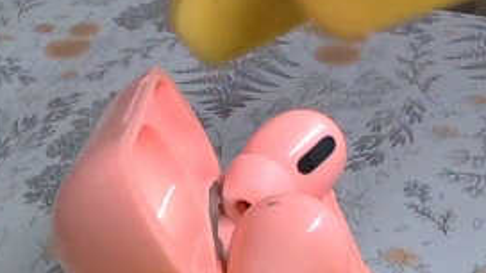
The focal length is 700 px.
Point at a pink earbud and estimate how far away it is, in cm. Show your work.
Location: (288, 259)
Edge pixels: (227, 264), (351, 264)
Size in pixels = 351 - 227 = 124 px
Actual size ≈ 1.5 cm
Depth = focal length × actual size / size in pixels = 700 × 1.5 / 124 = 8.5 cm
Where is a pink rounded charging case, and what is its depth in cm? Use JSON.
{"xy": [134, 216], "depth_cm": 7.7}
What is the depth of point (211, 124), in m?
0.51
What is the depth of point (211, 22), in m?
0.16
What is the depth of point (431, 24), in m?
0.66
